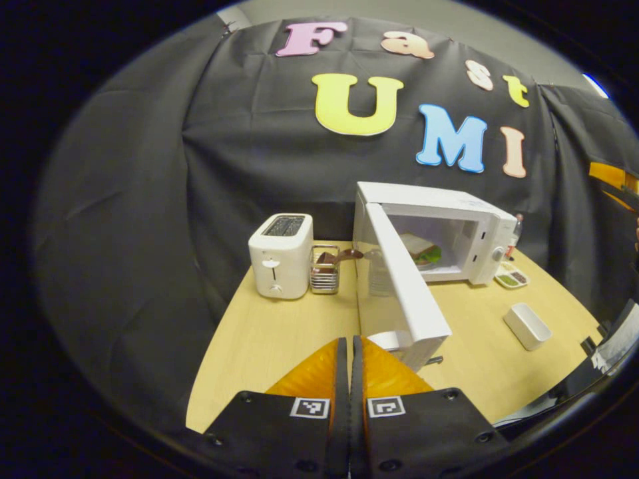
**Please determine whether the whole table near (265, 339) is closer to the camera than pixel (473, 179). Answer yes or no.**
Yes.

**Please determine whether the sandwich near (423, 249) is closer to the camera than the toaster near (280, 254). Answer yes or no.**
No.

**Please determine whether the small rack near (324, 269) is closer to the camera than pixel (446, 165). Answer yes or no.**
Yes.

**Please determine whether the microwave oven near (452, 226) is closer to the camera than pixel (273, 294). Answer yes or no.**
No.

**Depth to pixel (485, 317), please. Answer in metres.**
The camera is 0.410 m from pixel (485, 317).

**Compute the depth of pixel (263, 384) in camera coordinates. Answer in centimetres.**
Depth: 30.1 cm.

